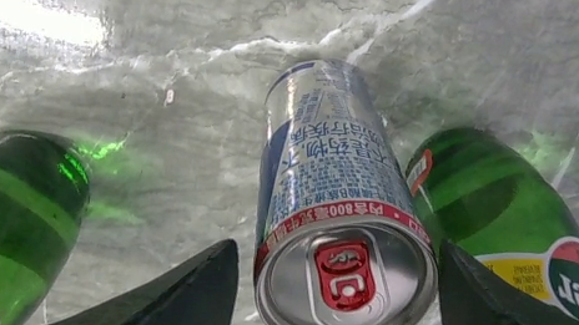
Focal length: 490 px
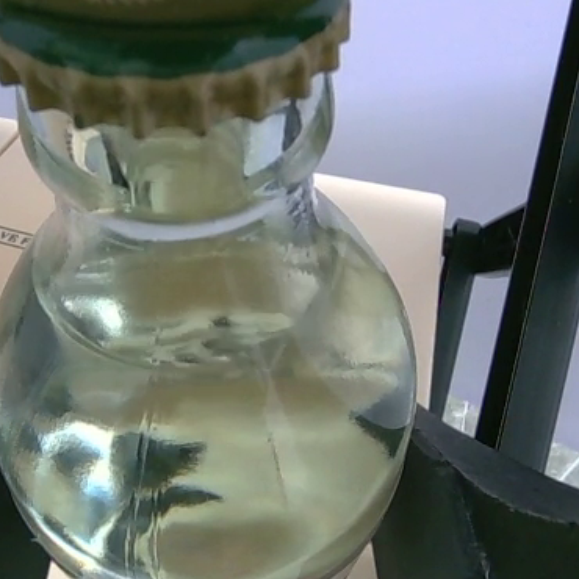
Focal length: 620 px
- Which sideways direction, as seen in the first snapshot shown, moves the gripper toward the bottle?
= right
